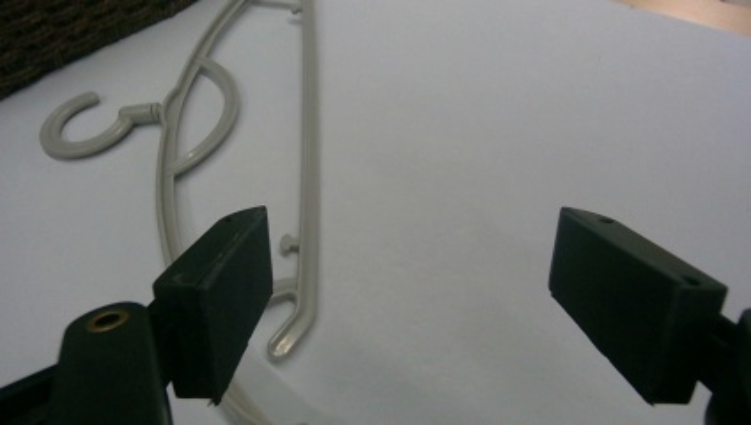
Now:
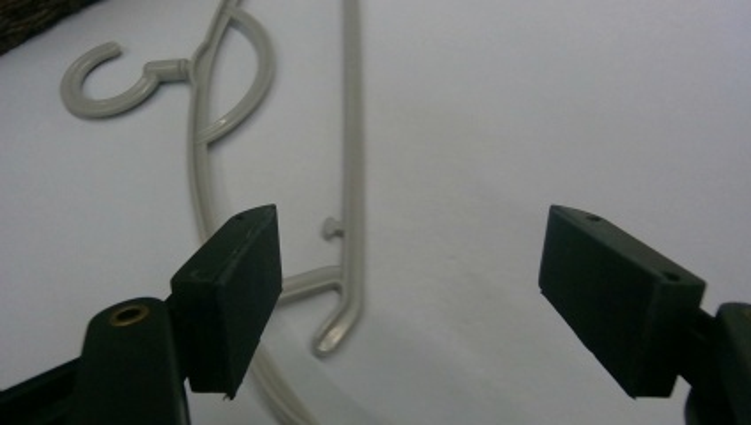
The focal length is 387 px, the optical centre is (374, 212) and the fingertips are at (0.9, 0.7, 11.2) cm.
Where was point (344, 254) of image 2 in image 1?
[299, 267]
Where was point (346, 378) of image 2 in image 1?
[302, 383]
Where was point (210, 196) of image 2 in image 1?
[175, 222]
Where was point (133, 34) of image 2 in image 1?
[111, 85]
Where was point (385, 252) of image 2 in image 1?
[337, 263]
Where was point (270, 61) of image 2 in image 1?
[235, 102]
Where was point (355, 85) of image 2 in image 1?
[312, 120]
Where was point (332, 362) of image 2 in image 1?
[286, 367]
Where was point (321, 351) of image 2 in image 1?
[275, 356]
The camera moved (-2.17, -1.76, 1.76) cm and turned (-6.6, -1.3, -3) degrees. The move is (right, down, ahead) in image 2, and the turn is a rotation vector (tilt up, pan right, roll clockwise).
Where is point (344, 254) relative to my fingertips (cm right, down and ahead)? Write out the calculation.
In image 1: (299, 267)
Lens distortion: small
Corrected for the turn = (299, 267) rotated by (6.6, 1.3, 3) degrees = (307, 218)
Parallax in x = 307 - 344 = -37 px
Pixels from centre = 307 - 374 = -67 px
Depth = (focal length · move right - pixels from centre · move ahead) / parallax = (387 · (-2.17) - (-67) · 1.76) / (-37) = (-839.79 - (-117.92)) / (-37) = -721.87 / (-37) = 19.5 cm
Right of the camera = (x - centre x) · depth / focal length = (344 - 374) · 19.5 / 387 = -1.5 cm
Down from the camera = (y - centre y) · depth / focal length = (254 - 212) · 19.5 / 387 = 2.1 cm
Offset = (right, down, depth) - fingertips = (-1.5, 2.1, 19.5) - (0.9, 0.7, 11.2) = (-2.4, 1.4, 8.3) cm
Between the fingers? no
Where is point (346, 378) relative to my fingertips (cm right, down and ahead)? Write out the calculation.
In image 1: (302, 383)
Lens distortion: small
Corrected for the turn = (302, 383) rotated by (6.6, 1.3, 3) degrees = (307, 328)
Parallax in y = 328 - 378 = -50 px
Pixels from centre = 328 - 212 = 116 px
Depth = (focal length · move down - pixels from centre · move ahead) / parallax = (387 · (-1.76) - 116 · 1.76) / (-50) = (-681.12 - 204.16) / (-50) = -885.28 / (-50) = 17.7 cm
Right of the camera = (x - centre x) · depth / focal length = (346 - 374) · 17.7 / 387 = -1.3 cm
Down from the camera = (y - centre y) · depth / focal length = (378 - 212) · 17.7 / 387 = 7.6 cm
Offset = (right, down, depth) - fingertips = (-1.3, 7.6, 17.7) - (0.9, 0.7, 11.2) = (-2.2, 6.9, 6.5) cm
Between the fingers? no
